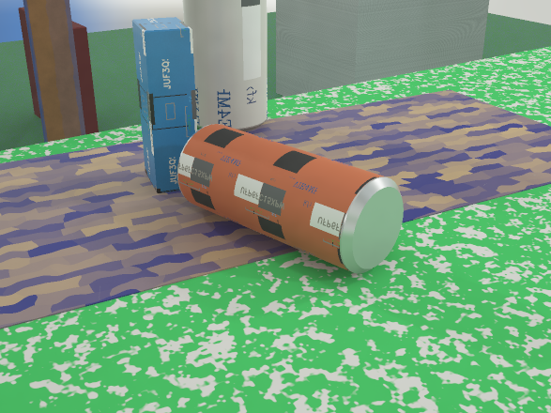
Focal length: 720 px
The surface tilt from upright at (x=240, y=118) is 0 deg.
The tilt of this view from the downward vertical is 65 deg.
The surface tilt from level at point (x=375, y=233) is 90 deg.
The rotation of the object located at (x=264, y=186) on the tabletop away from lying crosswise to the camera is 43 deg.
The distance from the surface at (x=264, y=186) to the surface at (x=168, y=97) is 4.2 inches.
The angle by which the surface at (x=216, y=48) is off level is 90 deg.
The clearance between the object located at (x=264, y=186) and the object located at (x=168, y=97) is 0.8 inches.
